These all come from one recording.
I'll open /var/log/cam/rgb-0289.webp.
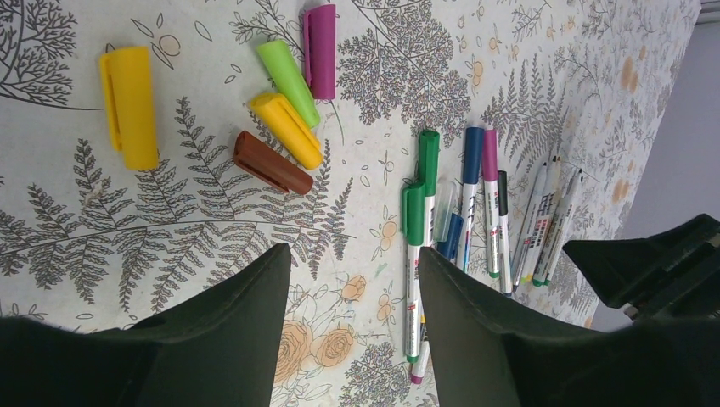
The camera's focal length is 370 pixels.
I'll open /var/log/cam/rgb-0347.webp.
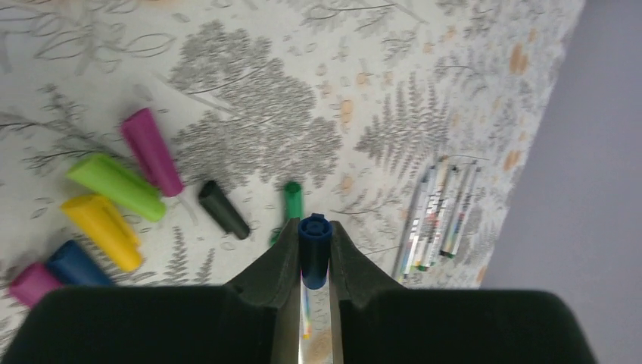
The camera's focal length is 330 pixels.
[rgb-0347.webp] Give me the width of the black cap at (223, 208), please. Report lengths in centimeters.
1.3 cm
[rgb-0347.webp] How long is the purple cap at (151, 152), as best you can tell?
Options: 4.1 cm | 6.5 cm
4.1 cm
